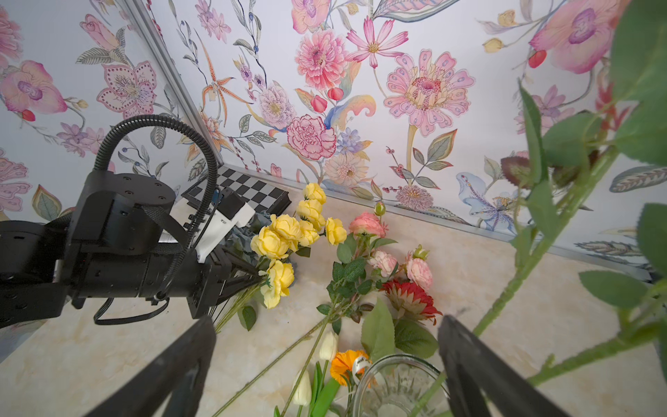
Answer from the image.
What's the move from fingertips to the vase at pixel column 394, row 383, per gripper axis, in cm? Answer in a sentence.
It needs 6.9 centimetres right, 17.1 centimetres down and 7.1 centimetres forward.

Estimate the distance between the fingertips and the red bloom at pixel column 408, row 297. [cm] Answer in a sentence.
The gap is 35.9 centimetres.

